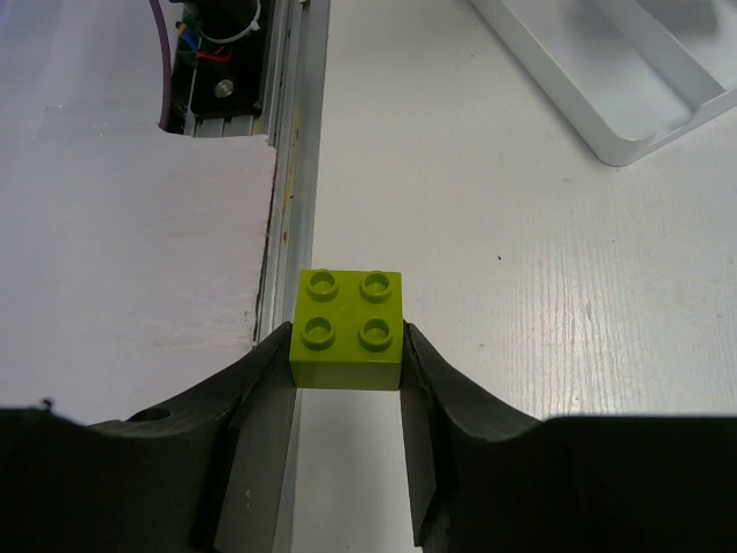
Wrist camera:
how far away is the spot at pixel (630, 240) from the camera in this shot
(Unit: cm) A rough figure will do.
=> 33 cm.
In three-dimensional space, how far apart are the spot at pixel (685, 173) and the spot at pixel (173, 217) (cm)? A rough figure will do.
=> 42 cm.
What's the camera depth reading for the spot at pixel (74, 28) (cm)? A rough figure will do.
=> 50 cm.
